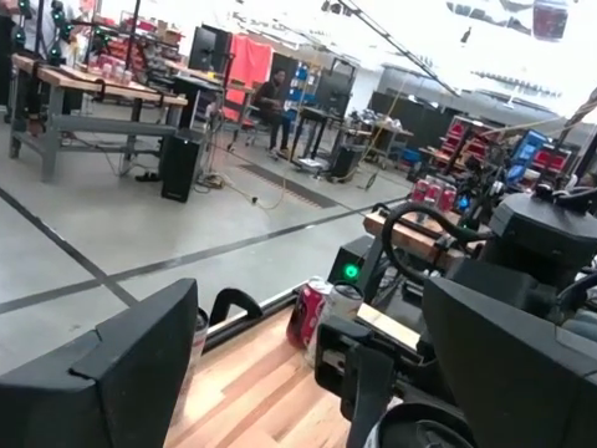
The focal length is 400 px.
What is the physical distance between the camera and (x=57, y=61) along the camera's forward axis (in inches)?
117.82

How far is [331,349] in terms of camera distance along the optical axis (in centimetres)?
28.2

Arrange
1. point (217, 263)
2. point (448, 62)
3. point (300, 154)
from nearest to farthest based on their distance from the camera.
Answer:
point (217, 263) → point (448, 62) → point (300, 154)

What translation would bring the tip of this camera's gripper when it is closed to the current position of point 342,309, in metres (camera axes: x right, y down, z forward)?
(0.068, 0.122, 0.567)

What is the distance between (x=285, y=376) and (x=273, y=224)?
10.554 feet

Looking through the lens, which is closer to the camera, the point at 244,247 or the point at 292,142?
the point at 244,247

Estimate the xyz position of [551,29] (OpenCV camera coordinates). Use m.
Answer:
(2.672, -2.061, 4.391)

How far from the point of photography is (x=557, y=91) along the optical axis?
184.69 inches

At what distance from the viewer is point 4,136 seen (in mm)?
3747

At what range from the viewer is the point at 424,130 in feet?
17.828

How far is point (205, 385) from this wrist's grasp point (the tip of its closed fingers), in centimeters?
55.3

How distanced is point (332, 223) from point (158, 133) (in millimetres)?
2046

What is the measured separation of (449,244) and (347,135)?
13.876 ft

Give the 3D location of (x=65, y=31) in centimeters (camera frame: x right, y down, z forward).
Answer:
(-181.9, -149.8, 303.3)

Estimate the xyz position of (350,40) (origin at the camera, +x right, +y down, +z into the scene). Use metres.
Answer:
(0.687, -2.473, 5.483)

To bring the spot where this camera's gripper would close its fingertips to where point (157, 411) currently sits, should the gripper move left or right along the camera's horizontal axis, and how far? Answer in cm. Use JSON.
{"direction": "left", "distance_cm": 3.3}

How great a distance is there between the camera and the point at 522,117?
16.201 feet

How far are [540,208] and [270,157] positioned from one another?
6095 mm

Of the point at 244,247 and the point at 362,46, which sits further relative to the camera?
the point at 362,46

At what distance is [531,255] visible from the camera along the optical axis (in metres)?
0.263

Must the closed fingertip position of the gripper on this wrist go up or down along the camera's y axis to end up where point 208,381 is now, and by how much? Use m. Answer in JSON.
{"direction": "down", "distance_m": 0.220}

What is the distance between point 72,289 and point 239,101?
4.247 meters

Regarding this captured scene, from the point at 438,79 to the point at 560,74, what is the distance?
4.226ft

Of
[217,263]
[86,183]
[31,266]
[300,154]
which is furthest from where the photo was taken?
[300,154]

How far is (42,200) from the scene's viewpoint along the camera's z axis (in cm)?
282.2

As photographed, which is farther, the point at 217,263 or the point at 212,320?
the point at 217,263

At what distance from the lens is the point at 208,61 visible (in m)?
4.629
